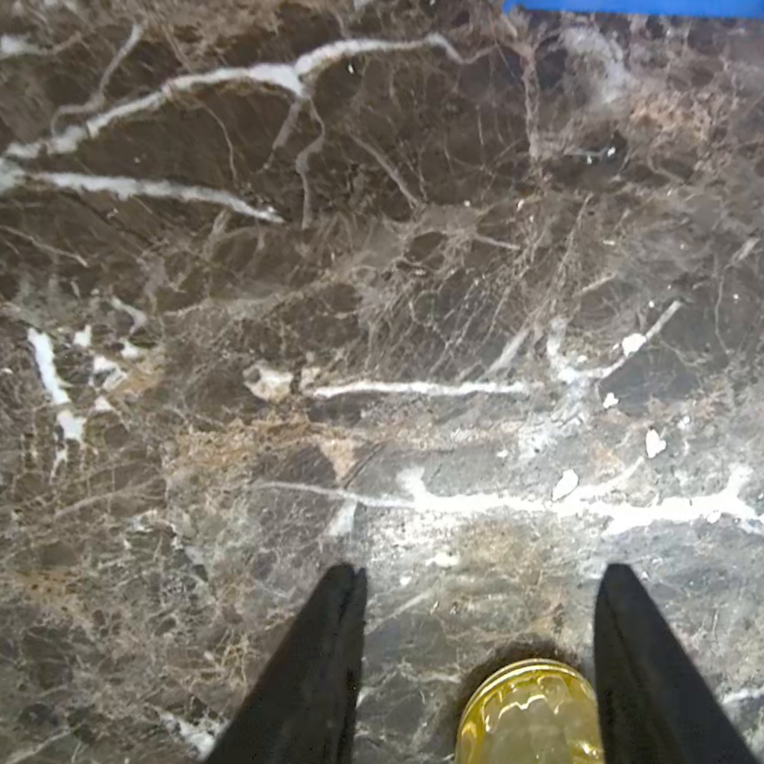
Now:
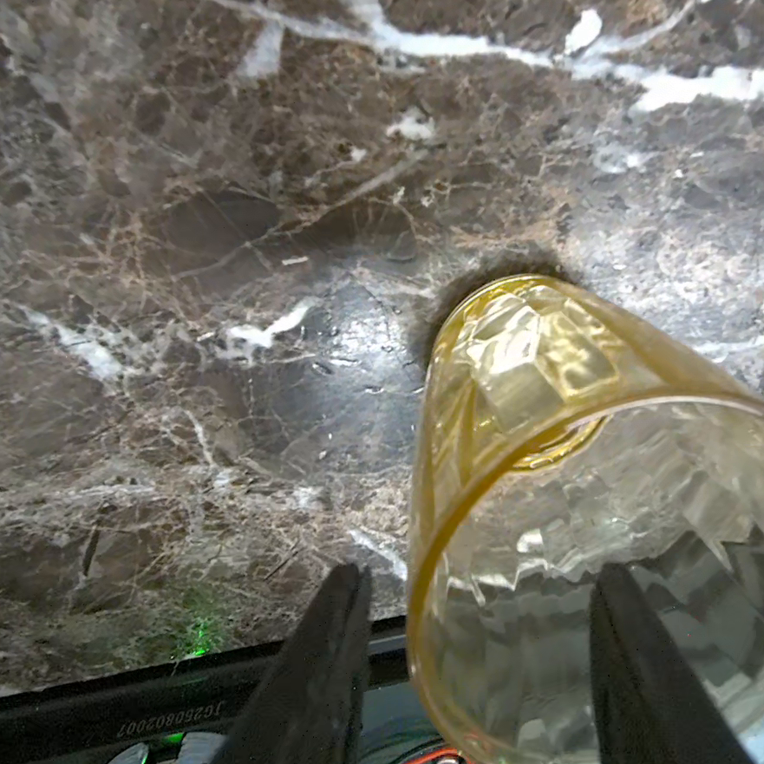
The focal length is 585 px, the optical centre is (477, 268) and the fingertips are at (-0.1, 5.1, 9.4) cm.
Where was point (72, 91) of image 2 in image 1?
[212, 555]
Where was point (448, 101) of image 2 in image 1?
[470, 539]
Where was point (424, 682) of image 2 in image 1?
out of view
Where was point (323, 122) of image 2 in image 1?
[381, 561]
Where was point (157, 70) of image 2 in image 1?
[269, 537]
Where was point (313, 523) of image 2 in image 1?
out of view
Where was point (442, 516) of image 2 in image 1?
out of view
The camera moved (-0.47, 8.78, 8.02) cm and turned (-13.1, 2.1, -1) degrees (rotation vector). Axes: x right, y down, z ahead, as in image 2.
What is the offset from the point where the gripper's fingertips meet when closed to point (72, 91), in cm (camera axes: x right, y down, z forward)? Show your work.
In image 1: (212, 555)
Lens distortion: small, but non-square pixels can throw off triangulation
Depth by eye ≈ 14.7 cm
Right of the camera ≈ -10.2 cm
Down from the camera ≈ -4.2 cm
Offset = (right, down, depth) - fingertips = (-10.2, -4.2, 14.7) - (-0.1, 5.1, 9.4) = (-10.1, -9.3, 5.3) cm
If I closed now, would that point be between the fingertips? no
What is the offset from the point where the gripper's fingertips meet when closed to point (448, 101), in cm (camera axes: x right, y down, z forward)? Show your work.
In image 1: (470, 539)
Lens distortion: small, but non-square pixels can throw off triangulation
Depth by eye ≈ 16.3 cm
Right of the camera ≈ -0.8 cm
Down from the camera ≈ -4.3 cm
Offset = (right, down, depth) - fingertips = (-0.8, -4.3, 16.3) - (-0.1, 5.1, 9.4) = (-0.7, -9.4, 6.9) cm
If I closed now, would that point be between the fingertips? no
